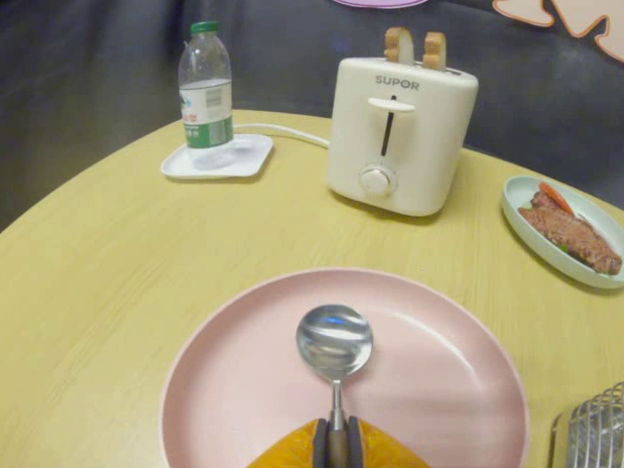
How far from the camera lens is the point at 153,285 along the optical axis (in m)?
0.257

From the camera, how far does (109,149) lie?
0.731 metres

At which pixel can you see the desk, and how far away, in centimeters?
(74,321), 22.2 centimeters

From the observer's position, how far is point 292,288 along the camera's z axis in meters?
0.223

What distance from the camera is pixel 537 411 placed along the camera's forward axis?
16.1 cm

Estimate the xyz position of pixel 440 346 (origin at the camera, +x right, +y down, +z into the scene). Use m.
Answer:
(0.087, 0.085, 0.199)

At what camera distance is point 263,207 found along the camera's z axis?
1.139 feet

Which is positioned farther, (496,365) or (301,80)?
(301,80)

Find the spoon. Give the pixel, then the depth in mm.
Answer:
(336, 346), 182 mm

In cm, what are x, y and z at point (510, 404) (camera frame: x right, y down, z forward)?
(11.9, 11.2, 14.5)

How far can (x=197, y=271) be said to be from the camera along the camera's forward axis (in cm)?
27.1

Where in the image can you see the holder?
(623, 447)

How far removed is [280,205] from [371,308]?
6.85 inches

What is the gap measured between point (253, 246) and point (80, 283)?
0.179 metres

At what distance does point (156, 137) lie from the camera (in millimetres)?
544

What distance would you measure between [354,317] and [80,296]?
248 mm

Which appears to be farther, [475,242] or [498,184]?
[498,184]

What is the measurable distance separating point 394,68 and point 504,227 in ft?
0.757

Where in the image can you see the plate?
[438, 391]

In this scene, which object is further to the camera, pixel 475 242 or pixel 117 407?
pixel 475 242

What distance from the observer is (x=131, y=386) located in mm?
179
